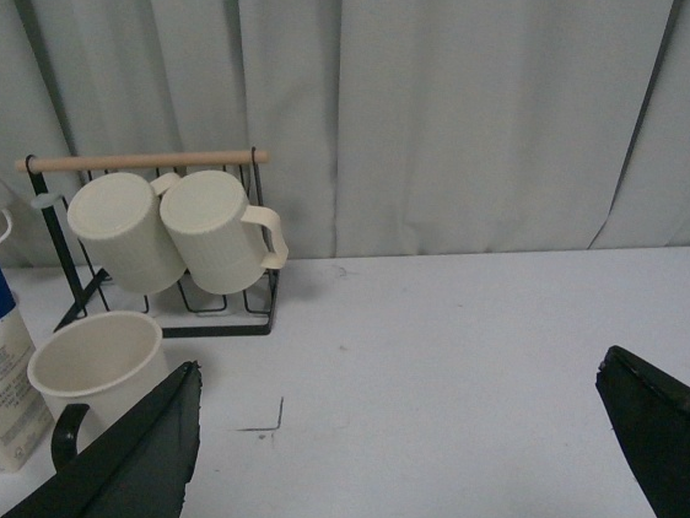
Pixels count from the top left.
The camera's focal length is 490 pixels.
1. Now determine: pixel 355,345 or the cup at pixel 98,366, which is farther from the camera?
pixel 355,345
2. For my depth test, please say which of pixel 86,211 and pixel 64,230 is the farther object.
pixel 64,230
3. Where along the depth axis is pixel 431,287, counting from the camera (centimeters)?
approximately 57.4 centimetres
